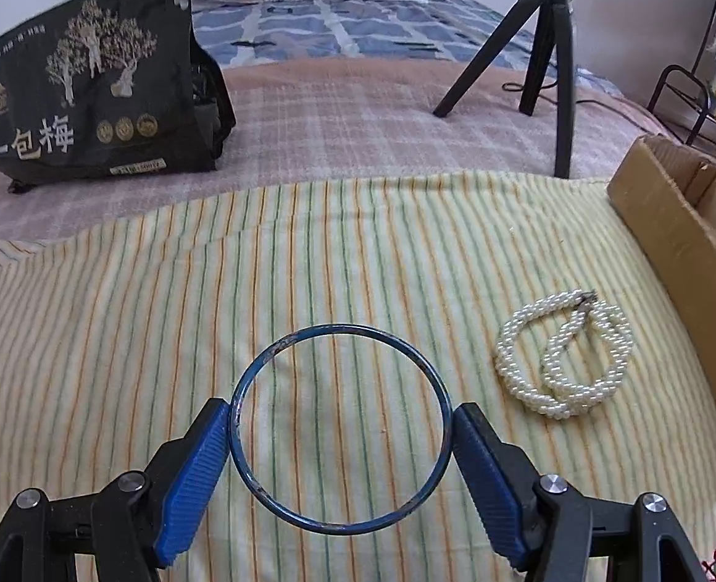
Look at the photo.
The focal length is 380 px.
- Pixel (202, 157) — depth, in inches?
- Close to 9.3 inches.
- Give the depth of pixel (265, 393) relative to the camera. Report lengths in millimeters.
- About 152 millimeters from the camera.
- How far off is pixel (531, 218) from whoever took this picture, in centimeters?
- I'd estimate 23.0 centimeters.
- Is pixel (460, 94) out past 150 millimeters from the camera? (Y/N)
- Y.
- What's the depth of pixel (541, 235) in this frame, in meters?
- 0.222 meters or so.
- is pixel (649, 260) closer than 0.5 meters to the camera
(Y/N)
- Y.
